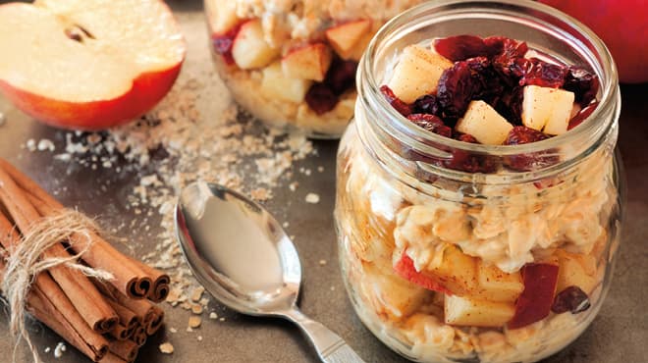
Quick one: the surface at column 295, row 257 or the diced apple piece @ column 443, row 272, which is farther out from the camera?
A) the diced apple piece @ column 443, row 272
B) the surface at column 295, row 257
B

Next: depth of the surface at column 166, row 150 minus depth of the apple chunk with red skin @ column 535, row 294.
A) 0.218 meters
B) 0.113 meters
B

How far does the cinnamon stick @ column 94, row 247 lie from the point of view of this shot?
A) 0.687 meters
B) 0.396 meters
B

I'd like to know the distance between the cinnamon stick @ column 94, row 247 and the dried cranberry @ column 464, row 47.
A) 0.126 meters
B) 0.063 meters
A

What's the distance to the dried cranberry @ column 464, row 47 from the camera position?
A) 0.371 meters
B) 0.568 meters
A

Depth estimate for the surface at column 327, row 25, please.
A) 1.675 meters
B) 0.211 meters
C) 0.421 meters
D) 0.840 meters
C

